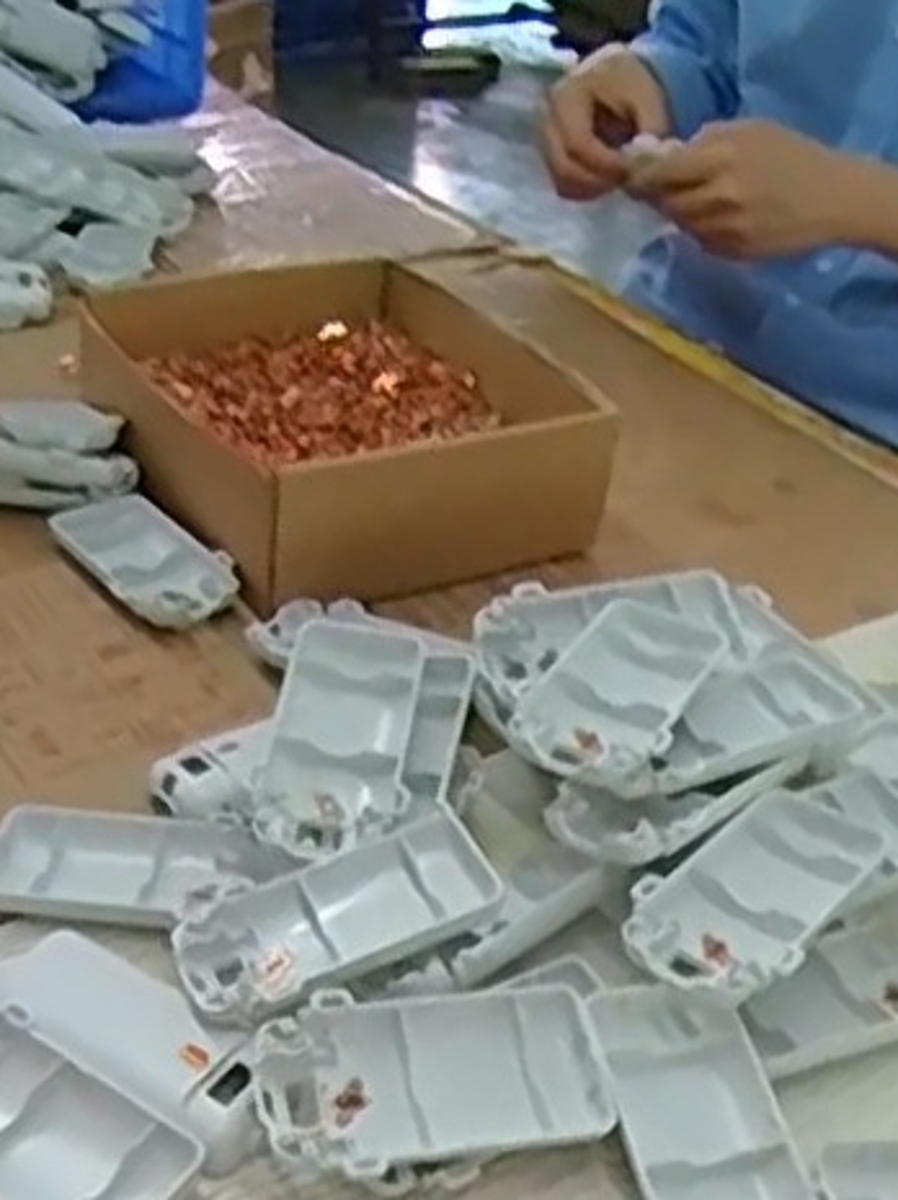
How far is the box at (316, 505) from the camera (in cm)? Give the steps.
Opposite edges: (132, 455), (614, 407)
Actual size ≈ 22.6 cm
Size in the image = √((614 - 132)² + (455 - 407)²) = 484 px
Focal length ≈ 1620 px
Depth = focal length × actual size / size in the image = 1620 × 22.6 / 484 = 75.6 cm
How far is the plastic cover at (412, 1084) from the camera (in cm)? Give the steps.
Opposite edges: (255, 1106), (597, 1061)
Actual size ≈ 9.5 cm
Size in the image = √((597 - 255)² + (1106 - 1061)²) = 345 px
Depth = focal length × actual size / size in the image = 1620 × 9.5 / 345 = 44.6 cm
